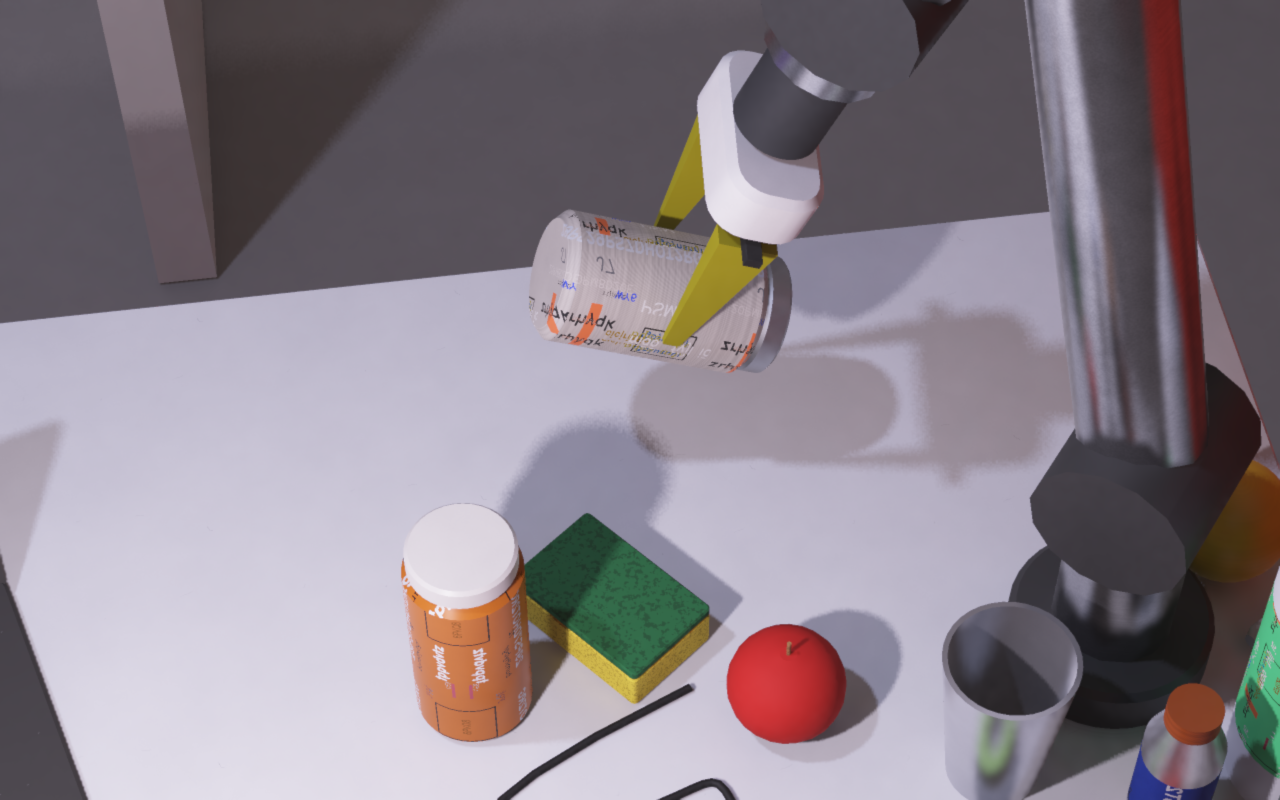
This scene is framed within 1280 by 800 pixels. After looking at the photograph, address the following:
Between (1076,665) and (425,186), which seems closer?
(1076,665)

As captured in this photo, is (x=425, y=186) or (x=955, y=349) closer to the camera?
(x=955, y=349)

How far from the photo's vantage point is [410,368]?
5.522 feet

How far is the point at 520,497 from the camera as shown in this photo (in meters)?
1.621

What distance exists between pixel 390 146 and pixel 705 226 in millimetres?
340

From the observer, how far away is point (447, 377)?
167.8 cm

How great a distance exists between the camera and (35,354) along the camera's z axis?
5.547 ft

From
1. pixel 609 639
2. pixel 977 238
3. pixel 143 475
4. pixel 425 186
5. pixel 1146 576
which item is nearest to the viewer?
pixel 1146 576

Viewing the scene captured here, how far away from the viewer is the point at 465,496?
1.621 metres

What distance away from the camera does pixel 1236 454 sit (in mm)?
1403

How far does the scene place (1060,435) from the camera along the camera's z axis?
1649 millimetres

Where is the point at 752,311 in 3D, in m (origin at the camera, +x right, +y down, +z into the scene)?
(0.064, -0.050, 1.529)

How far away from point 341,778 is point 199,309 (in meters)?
0.362

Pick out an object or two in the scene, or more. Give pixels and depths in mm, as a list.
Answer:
- bottle (1182, 748): 1402 mm
- cup (1007, 680): 1484 mm

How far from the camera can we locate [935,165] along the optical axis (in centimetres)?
273.3

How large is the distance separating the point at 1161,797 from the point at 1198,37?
1567 mm

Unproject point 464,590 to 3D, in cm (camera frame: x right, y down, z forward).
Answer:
(-9.1, 9.9, 139.9)

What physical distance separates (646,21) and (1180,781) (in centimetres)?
159.6
